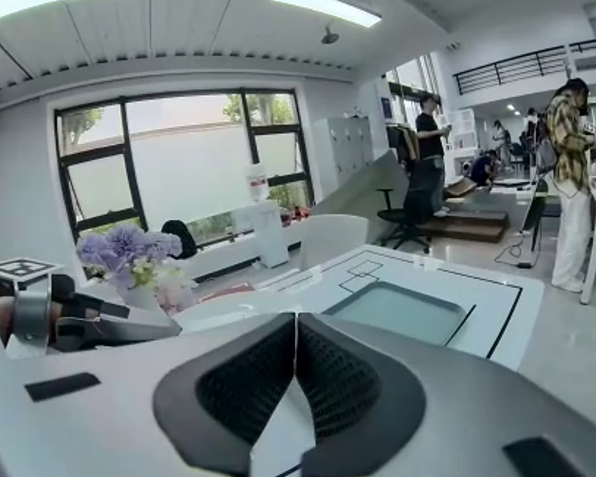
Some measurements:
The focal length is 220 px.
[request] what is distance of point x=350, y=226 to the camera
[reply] 106.0 centimetres
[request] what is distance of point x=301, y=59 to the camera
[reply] 277.7 centimetres
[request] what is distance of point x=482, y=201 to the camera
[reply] 279.2 centimetres
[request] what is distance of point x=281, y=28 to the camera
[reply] 192.5 centimetres
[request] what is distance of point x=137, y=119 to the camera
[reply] 226.5 centimetres
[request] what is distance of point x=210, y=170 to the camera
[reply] 290.9 centimetres
